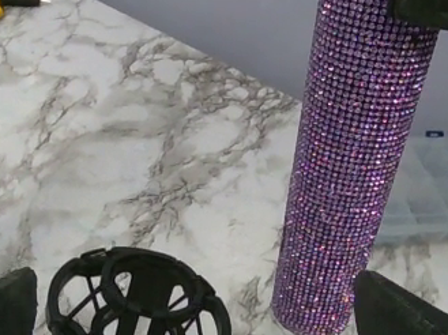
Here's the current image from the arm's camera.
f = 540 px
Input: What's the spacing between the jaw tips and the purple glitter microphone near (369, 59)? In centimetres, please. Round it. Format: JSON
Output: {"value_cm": 9}
